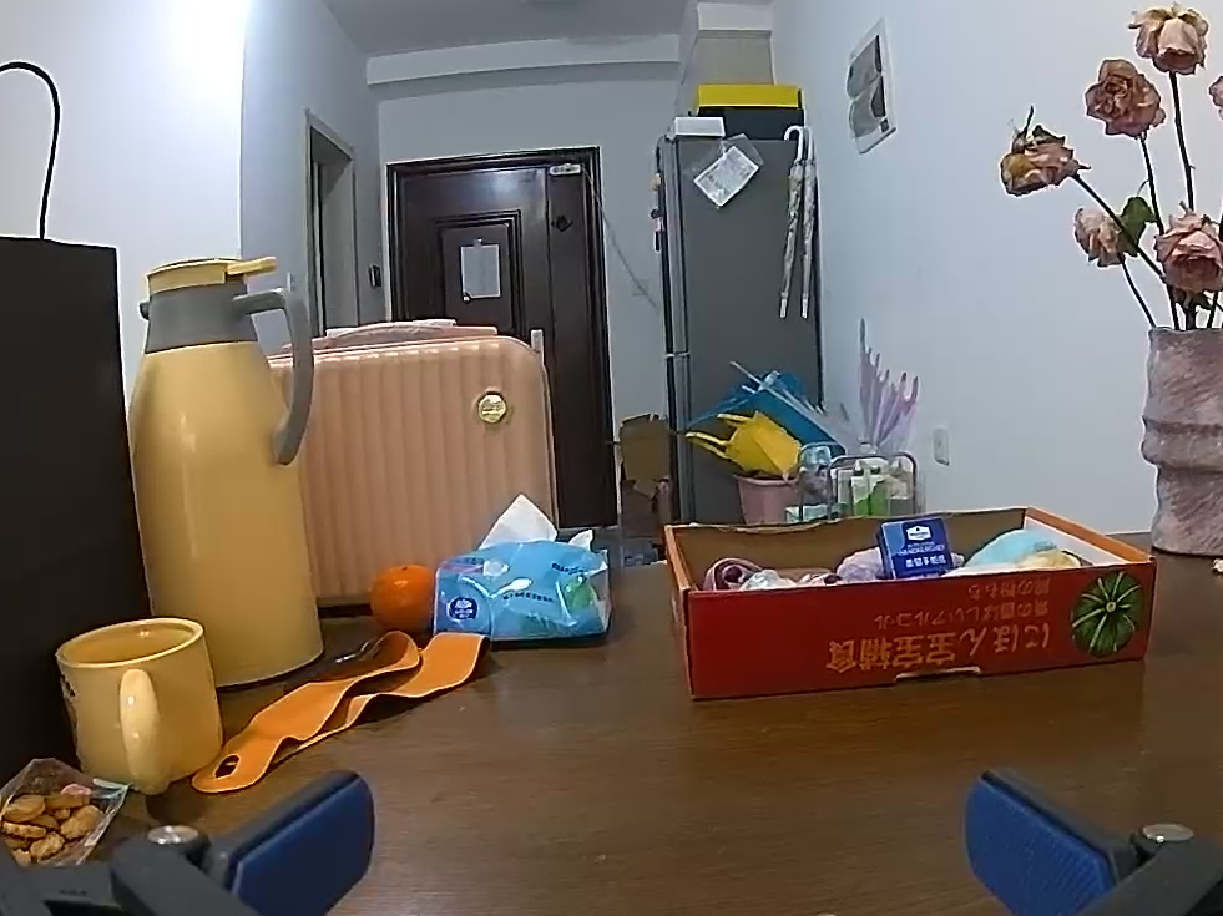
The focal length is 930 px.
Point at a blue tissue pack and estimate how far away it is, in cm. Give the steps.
Position in the image: (525, 592)
Opposite edges: (436, 572), (609, 572)
Size in pixels = 609 - 436 = 173 px
Real size ≈ 13.4 cm
Distance from the camera = focal length * real size / size in pixels = 930 * 13.4 / 173 = 72.0 cm
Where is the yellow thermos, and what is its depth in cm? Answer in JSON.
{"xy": [217, 480], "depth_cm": 60.4}
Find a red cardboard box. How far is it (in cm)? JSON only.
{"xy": [915, 636], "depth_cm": 58.1}
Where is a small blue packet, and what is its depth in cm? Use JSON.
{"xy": [911, 548], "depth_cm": 71.9}
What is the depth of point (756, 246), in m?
3.333
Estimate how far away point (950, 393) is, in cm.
219.6
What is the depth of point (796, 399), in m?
3.016
